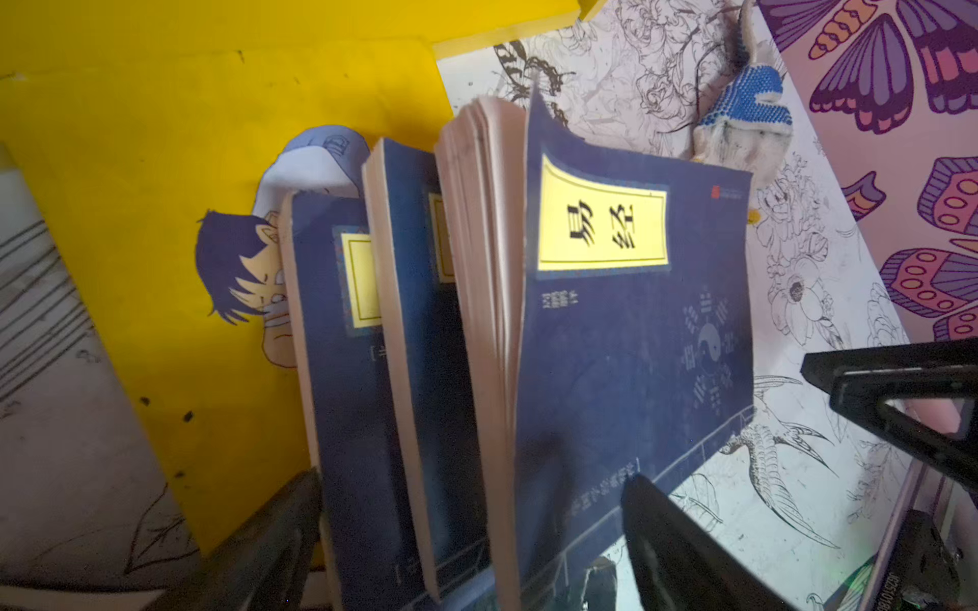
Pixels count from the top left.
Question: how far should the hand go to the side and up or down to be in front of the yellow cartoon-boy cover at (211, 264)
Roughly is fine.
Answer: left by 9 cm, then up by 5 cm

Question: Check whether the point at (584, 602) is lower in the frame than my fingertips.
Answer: yes

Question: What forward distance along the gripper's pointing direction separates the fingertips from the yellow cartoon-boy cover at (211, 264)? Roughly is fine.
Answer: roughly 5 cm

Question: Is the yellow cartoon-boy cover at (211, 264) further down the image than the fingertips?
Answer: no

